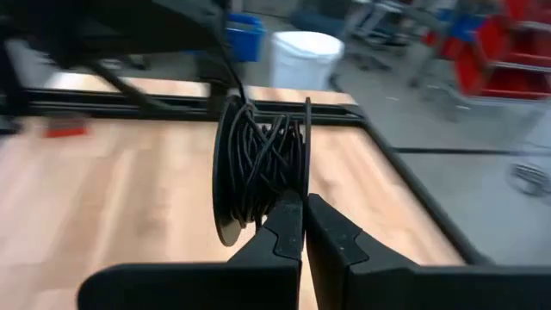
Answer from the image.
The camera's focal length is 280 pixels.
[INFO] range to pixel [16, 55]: 0.5 m
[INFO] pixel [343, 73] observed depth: 3.1 m
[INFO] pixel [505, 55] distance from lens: 2.4 m
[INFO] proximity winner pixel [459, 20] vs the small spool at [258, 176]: the small spool at [258, 176]
